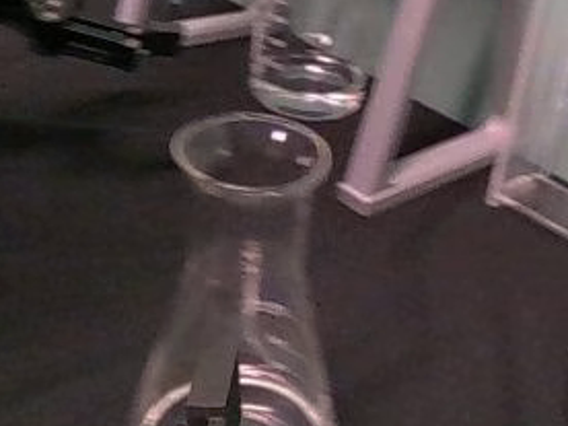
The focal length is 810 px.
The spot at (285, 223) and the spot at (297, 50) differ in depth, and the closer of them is the spot at (285, 223).
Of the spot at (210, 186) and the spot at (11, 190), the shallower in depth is the spot at (210, 186).
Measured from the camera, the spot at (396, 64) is 0.46 meters away.
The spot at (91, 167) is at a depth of 0.51 meters.
